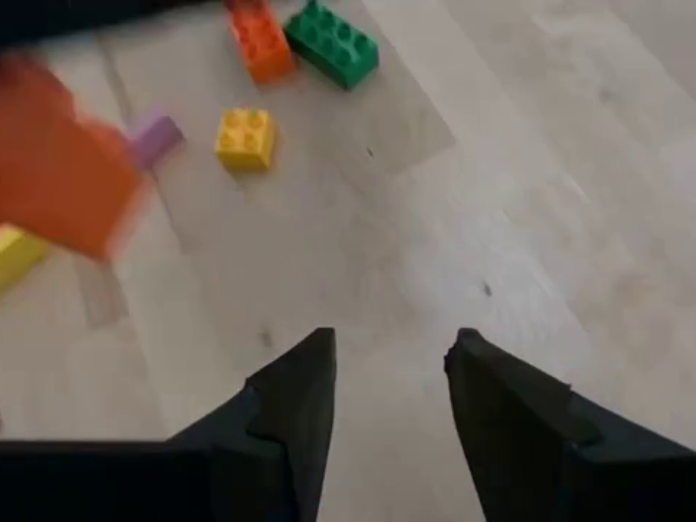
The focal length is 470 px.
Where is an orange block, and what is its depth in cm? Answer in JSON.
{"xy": [264, 50], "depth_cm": 32.2}
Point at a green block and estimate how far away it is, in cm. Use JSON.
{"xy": [328, 42], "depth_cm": 31.8}
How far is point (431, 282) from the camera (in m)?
0.276
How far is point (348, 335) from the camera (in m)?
0.272
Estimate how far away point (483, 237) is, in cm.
28.1
